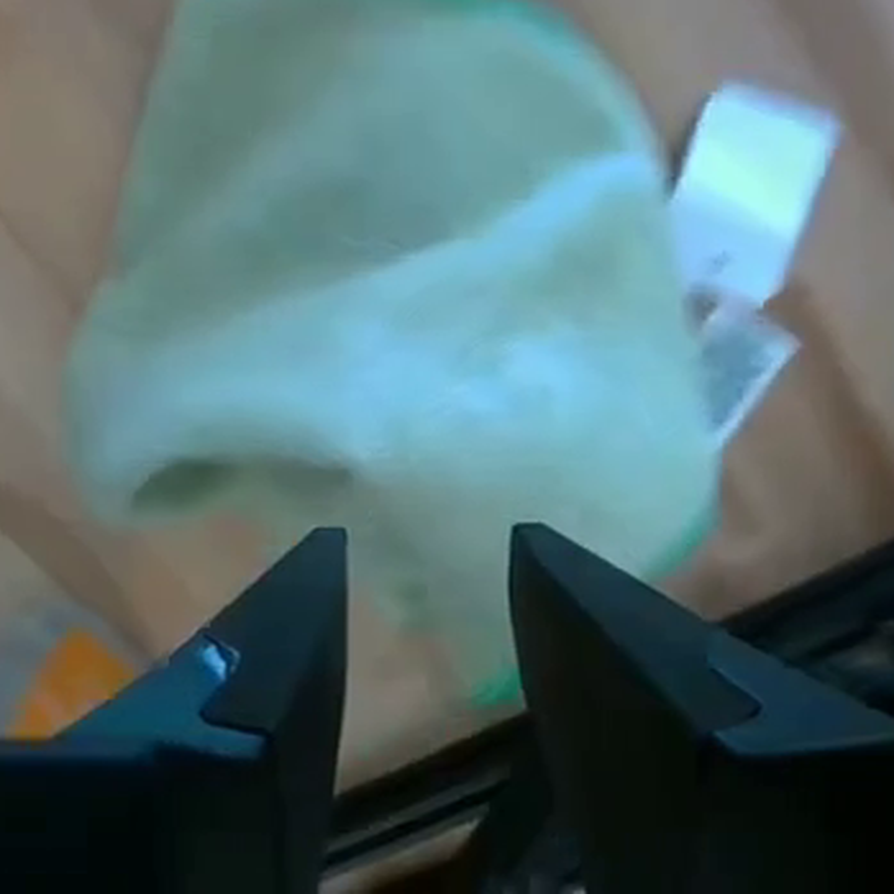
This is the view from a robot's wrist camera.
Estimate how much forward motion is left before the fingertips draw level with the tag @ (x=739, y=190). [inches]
Looks like 5.4 inches.
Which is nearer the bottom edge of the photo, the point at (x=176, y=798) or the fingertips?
The point at (x=176, y=798) is closer to the bottom edge than the fingertips.
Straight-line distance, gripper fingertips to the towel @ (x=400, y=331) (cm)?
That's about 7.0 centimetres.
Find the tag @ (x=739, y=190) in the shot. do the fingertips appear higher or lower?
The fingertips are lower in the shot.
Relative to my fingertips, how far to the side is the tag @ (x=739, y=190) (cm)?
Roughly 8.8 centimetres right.
